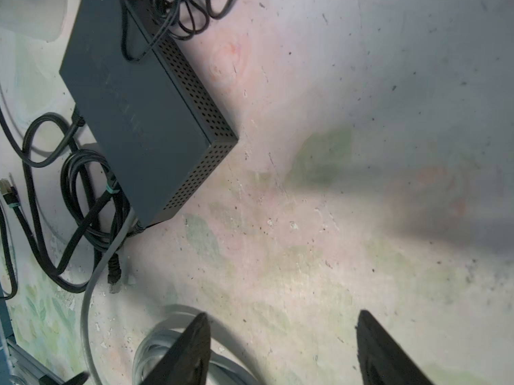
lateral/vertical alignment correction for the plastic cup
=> left: 232mm and up: 136mm
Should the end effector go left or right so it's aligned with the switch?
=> left
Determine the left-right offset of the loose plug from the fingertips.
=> left: 180mm
